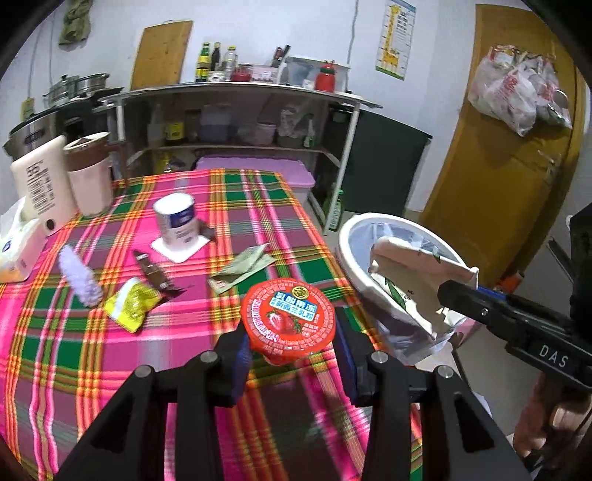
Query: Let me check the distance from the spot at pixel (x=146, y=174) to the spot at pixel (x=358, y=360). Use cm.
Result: approximately 137.4 centimeters
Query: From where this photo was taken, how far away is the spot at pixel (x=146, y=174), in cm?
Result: approximately 103.8 centimeters
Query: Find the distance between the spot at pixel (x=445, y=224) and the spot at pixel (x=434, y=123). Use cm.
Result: approximately 71.1 centimeters
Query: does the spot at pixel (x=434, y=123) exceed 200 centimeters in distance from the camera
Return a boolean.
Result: false
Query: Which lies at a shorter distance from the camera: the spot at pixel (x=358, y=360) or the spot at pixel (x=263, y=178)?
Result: the spot at pixel (x=358, y=360)
